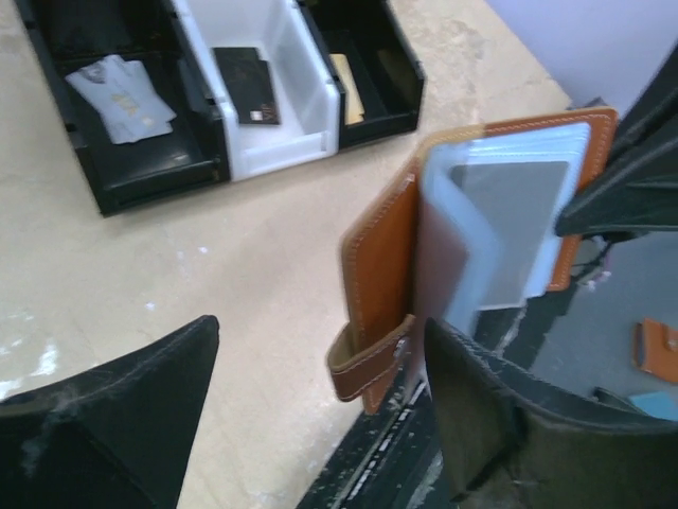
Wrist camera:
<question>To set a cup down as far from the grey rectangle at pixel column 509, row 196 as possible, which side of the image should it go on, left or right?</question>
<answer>left</answer>
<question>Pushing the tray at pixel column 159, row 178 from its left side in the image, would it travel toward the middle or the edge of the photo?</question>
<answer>the middle</answer>
